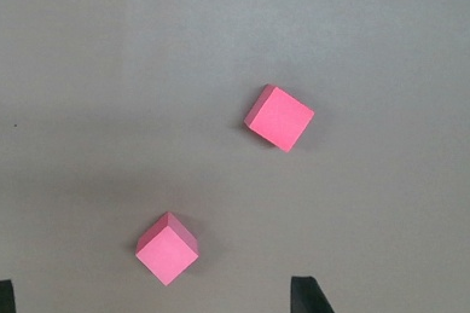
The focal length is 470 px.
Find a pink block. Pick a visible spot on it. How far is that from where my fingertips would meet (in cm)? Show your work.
Where the fingertips would meet: pixel (153, 286), depth ≈ 16.4 cm
Pink block: pixel (166, 250), depth ≈ 60.3 cm
Ahead = object depth − fingertip depth = 60.3 − 16.4 = 43.9 cm
Right of the fingertips ≈ -1.2 cm
Down from the fingertips ≈ 11.3 cm
Total distance = √(ahead² + right² + down²) = √(43.9² + (-1.2)² + 11.3²) = 45.3 cm
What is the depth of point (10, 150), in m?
0.650
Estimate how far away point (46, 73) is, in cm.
63.8
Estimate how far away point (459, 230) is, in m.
0.661
